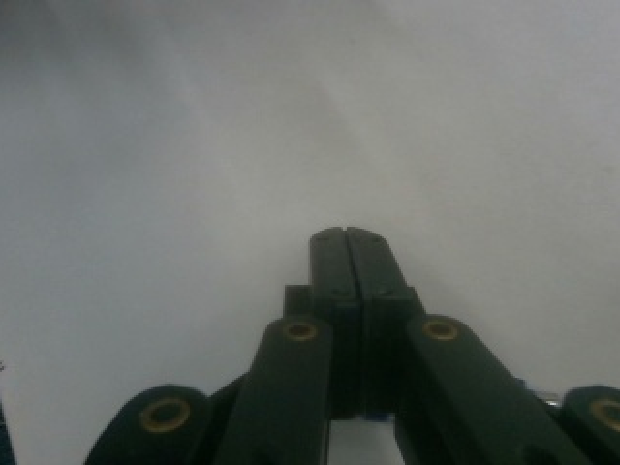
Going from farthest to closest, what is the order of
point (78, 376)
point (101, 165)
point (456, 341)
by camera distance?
1. point (101, 165)
2. point (78, 376)
3. point (456, 341)

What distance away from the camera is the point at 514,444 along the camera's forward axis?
0.156ft

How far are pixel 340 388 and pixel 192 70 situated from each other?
0.118 m

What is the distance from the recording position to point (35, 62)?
0.487ft

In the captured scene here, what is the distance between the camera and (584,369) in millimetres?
110

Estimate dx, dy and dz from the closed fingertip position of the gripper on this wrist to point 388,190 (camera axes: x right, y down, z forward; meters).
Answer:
(0.016, -0.019, 0.016)

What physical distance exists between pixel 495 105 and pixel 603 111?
0.034 meters

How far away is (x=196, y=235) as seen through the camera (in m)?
0.126

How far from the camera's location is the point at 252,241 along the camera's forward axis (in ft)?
0.409

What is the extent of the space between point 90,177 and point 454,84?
122mm

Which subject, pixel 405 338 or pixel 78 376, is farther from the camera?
pixel 78 376

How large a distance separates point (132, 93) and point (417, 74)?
97 millimetres

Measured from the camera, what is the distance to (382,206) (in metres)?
0.126

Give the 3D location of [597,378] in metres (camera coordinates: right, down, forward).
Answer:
(0.074, 0.038, 0.109)

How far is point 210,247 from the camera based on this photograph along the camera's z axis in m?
0.124

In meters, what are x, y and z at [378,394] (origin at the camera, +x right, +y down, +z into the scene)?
(0.012, 0.029, 0.076)

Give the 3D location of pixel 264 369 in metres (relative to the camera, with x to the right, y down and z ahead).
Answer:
(-0.006, 0.019, 0.060)

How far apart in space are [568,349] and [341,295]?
0.075 metres

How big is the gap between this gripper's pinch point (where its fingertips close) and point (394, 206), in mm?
27

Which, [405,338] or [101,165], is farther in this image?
[101,165]

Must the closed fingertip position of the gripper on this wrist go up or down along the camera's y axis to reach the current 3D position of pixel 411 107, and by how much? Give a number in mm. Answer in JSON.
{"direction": "up", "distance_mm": 47}

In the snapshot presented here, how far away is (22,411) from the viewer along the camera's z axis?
0.112 metres

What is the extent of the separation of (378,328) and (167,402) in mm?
36

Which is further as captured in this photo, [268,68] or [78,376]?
[268,68]

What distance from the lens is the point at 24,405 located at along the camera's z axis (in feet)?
0.368

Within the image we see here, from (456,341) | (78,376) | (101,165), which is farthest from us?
(101,165)

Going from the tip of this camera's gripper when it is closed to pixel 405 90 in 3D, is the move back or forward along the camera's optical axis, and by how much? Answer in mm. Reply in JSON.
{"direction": "forward", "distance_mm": 27}
